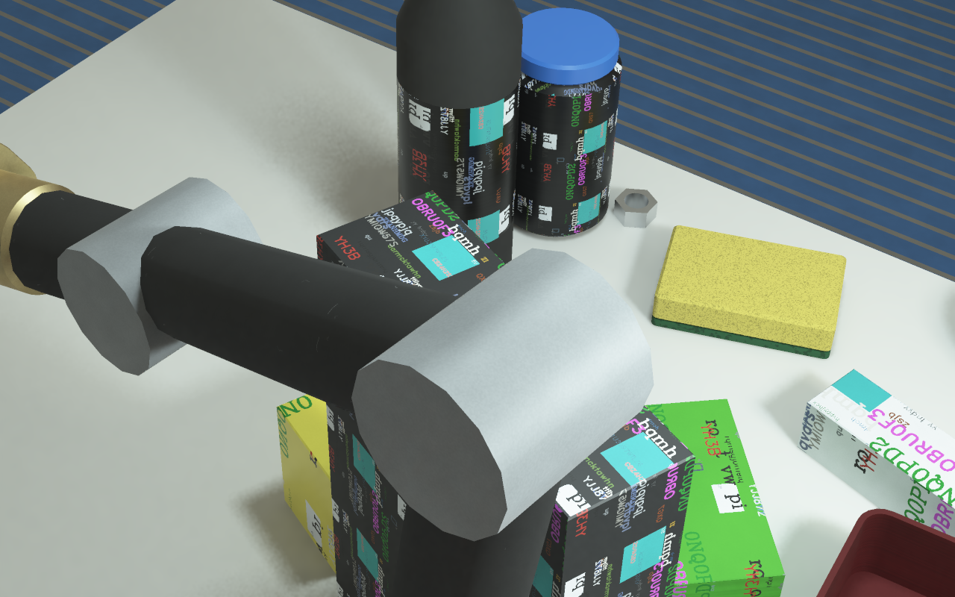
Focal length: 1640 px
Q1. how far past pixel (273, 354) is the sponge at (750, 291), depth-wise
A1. 49 centimetres

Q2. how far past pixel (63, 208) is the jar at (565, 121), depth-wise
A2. 35 centimetres

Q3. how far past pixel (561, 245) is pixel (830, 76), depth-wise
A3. 130 centimetres

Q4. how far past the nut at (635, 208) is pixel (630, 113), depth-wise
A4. 122 centimetres

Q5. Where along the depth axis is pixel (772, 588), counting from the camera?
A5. 83 centimetres

